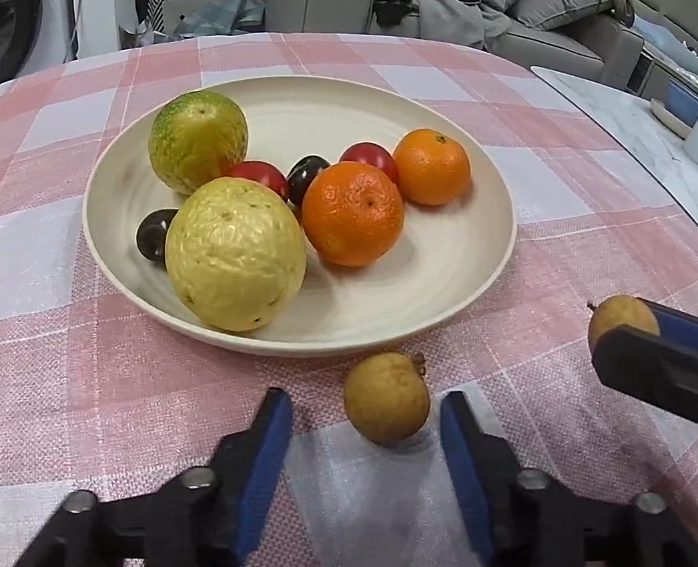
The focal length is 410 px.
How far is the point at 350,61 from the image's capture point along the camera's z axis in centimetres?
34.0

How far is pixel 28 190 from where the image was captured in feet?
0.601

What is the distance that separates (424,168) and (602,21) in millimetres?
1638

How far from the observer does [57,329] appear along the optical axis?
13.4cm

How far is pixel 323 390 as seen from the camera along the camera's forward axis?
0.137m

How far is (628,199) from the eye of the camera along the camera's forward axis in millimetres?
261

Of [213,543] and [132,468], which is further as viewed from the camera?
[132,468]

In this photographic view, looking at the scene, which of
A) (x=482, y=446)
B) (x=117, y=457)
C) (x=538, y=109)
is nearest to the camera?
(x=482, y=446)

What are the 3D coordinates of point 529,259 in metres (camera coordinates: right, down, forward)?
(0.091, -0.012, 0.194)

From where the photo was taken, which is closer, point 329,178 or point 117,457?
point 117,457

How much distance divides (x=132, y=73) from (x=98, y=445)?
12.56 inches

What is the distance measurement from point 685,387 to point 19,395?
0.699 ft

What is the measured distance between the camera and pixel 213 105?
0.153m

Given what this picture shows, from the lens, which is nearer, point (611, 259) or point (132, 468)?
point (132, 468)

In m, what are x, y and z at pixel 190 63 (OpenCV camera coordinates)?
(-0.143, -0.197, 0.309)

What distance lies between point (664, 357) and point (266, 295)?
115 mm

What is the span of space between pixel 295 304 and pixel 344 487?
69mm

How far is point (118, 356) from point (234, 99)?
0.168 metres

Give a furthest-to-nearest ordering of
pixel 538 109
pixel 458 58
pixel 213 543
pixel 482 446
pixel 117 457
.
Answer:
pixel 458 58 > pixel 538 109 > pixel 117 457 > pixel 482 446 > pixel 213 543

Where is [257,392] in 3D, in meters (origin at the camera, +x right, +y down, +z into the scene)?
(-0.031, 0.036, 0.133)

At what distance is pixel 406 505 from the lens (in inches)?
4.47

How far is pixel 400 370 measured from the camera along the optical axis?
118 millimetres

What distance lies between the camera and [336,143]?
226 mm
